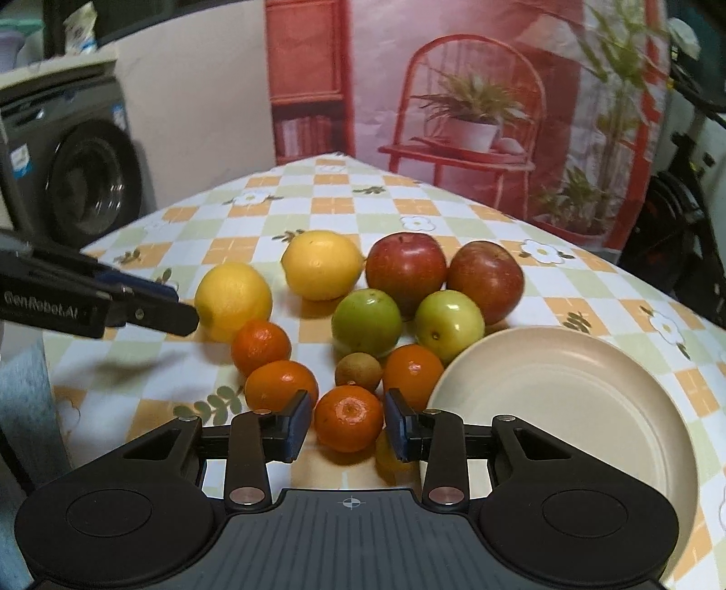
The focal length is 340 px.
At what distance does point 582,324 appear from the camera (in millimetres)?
257

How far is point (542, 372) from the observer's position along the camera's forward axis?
0.21 m

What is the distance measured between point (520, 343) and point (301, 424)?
0.17m

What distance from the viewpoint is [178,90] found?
899 mm

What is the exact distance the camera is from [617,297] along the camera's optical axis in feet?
0.95

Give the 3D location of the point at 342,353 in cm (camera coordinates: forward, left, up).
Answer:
(23.6, 0.5, -2.5)

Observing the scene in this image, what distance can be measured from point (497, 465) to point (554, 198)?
3.571ft

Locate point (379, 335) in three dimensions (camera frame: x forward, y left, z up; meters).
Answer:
(0.208, -0.019, -0.011)

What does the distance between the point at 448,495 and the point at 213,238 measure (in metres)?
0.38

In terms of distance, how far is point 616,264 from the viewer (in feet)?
3.39

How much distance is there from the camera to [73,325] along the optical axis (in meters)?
0.10

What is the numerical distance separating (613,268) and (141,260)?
0.58 metres

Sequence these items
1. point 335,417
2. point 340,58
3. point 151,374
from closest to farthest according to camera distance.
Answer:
point 335,417, point 151,374, point 340,58

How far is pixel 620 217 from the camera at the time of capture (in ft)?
2.87

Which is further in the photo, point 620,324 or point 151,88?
point 151,88

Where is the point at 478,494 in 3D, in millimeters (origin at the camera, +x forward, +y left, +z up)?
(134, -61, -83)

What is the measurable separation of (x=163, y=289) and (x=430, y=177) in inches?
33.10

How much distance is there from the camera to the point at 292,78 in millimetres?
680

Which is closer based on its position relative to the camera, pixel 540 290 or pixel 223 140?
pixel 540 290

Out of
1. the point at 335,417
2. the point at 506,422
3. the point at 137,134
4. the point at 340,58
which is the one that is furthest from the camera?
the point at 137,134

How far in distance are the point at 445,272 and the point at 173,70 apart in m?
1.25

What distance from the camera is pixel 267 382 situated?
0.579ft

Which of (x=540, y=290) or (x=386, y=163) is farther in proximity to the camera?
(x=386, y=163)
